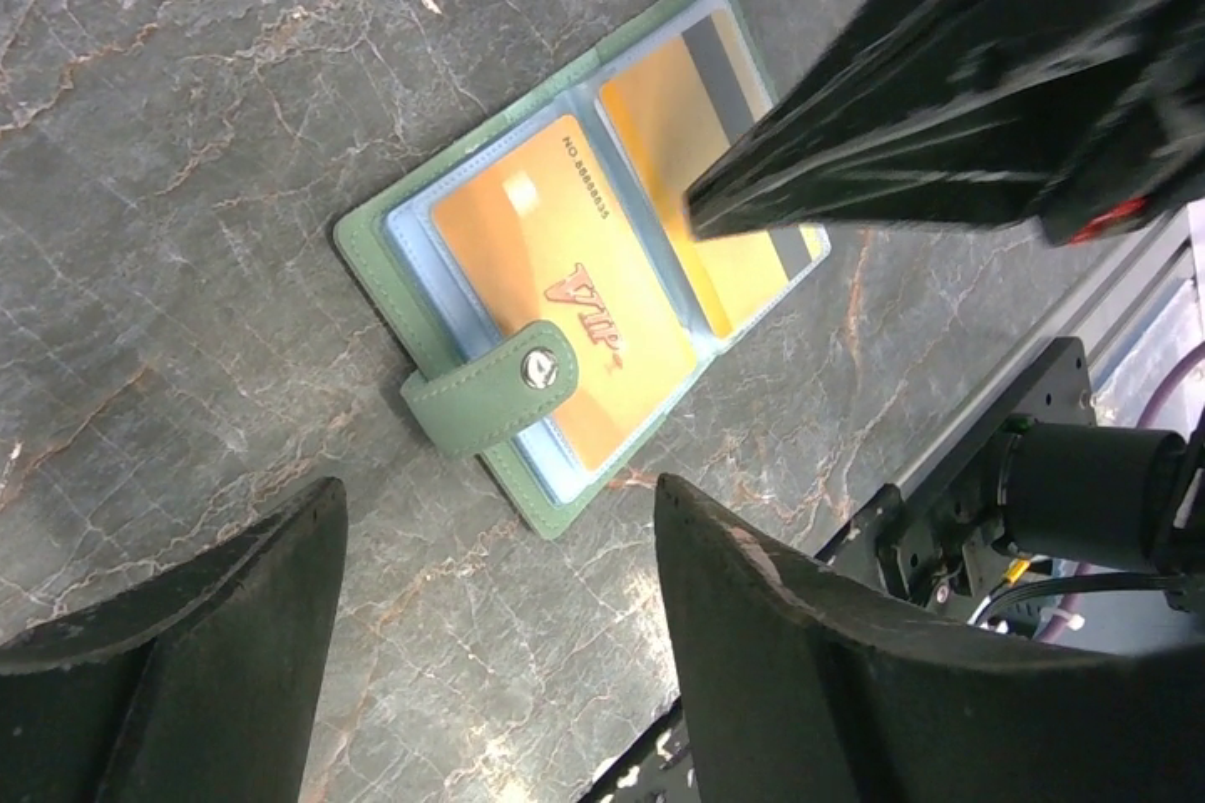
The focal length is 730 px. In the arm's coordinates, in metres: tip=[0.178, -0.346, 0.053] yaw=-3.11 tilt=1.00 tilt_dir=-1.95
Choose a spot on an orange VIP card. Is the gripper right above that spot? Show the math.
Orange VIP card: at (533, 221)
Going straight down, the gripper lands at: (407, 476)
Offset right in the image ≈ 0.030 m
Offset up in the image ≈ 0.066 m
Image right, in the arm's axes = (cos(yaw), sin(yaw)) = (cos(-3.11), sin(-3.11)) = (-1.000, -0.032)
Image up, in the arm's axes = (-sin(yaw), cos(yaw)) = (0.032, -1.000)
Move = offset right * image right + offset up * image up = 0.030 * (-1.000, -0.032) + 0.066 * (0.032, -1.000) = (-0.028, -0.067) m
Goal = tip + move = (0.178, -0.346) + (-0.028, -0.067) = (0.150, -0.413) m
Length of the move = sqrt((-0.028)^2 + (-0.067)^2) = 0.073 m
Lined up (within 0.02 m)? 0.073 >= 0.02, so no
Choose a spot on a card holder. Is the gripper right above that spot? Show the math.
Card holder: at (462, 233)
Going straight down, the gripper lands at: (407, 476)
Offset right in the image ≈ 0.009 m
Offset up in the image ≈ 0.061 m
Image right, in the arm's axes = (cos(yaw), sin(yaw)) = (cos(-3.11), sin(-3.11)) = (-1.000, -0.032)
Image up, in the arm's axes = (-sin(yaw), cos(yaw)) = (0.032, -1.000)
Move = offset right * image right + offset up * image up = 0.009 * (-1.000, -0.032) + 0.061 * (0.032, -1.000) = (-0.007, -0.061) m
Goal = tip + move = (0.178, -0.346) + (-0.007, -0.061) = (0.171, -0.407) m
Length of the move = sqrt((-0.007)^2 + (-0.061)^2) = 0.061 m
Lined up (within 0.02 m)? 0.061 >= 0.02, so no
